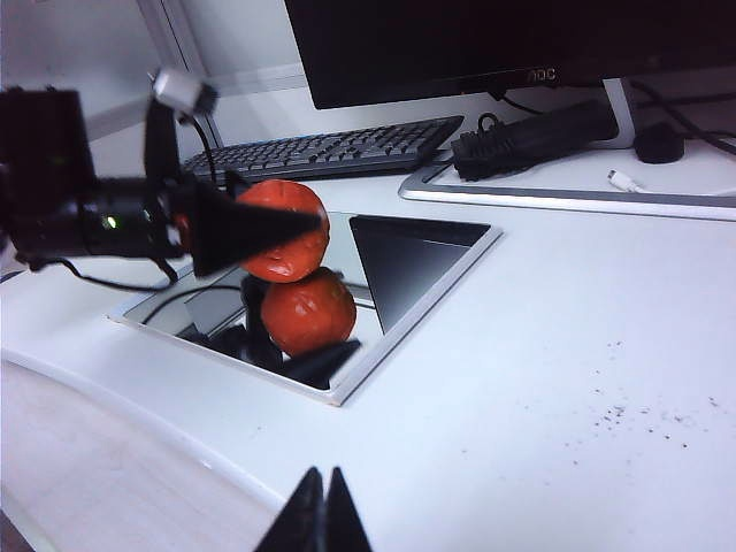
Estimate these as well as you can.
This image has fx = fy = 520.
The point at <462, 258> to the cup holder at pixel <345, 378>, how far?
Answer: I can't see the cup holder here.
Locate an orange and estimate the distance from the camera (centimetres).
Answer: <288, 263>, 36.0 centimetres
